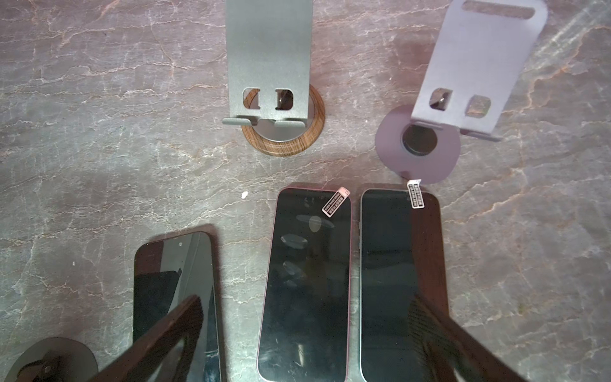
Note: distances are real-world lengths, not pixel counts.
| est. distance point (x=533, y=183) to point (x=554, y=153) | 42 mm |
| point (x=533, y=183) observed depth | 208 mm |
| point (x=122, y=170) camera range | 231 mm |
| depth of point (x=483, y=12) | 143 mm |
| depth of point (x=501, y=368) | 57 mm |
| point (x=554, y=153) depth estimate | 216 mm |
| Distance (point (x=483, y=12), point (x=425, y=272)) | 181 mm |
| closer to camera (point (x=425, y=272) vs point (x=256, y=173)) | Point (x=425, y=272) |
